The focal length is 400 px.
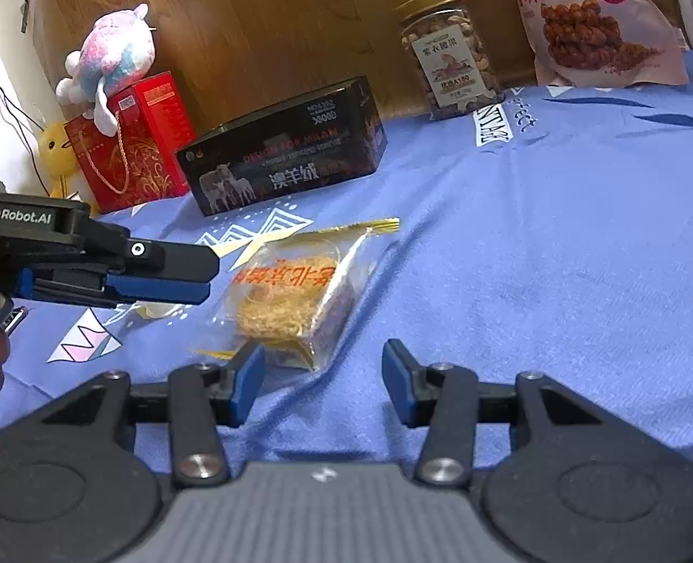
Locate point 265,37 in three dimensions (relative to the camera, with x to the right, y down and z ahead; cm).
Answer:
(-11.7, -35.9, 51.9)

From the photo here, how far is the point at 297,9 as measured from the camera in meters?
0.48

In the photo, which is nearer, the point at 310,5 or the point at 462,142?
the point at 462,142

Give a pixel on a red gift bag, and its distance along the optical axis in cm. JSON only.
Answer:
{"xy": [129, 146], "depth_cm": 54.5}

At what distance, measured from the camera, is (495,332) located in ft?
0.55

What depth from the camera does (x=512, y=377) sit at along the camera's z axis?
0.481 ft

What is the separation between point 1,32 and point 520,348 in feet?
3.67

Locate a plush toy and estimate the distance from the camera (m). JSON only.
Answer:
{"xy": [113, 53], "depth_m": 0.450}

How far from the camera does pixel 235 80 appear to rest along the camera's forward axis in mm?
571

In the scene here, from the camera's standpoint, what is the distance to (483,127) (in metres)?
0.37

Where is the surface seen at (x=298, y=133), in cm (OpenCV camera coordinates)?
(-4.2, -13.4, 35.3)

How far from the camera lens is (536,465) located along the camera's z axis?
5.5cm

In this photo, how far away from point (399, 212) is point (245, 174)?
189 millimetres

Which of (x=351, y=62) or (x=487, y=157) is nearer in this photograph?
(x=487, y=157)

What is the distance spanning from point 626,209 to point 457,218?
0.344ft

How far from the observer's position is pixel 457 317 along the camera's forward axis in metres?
0.18

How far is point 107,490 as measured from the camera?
0.05m

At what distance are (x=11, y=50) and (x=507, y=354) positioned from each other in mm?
1073
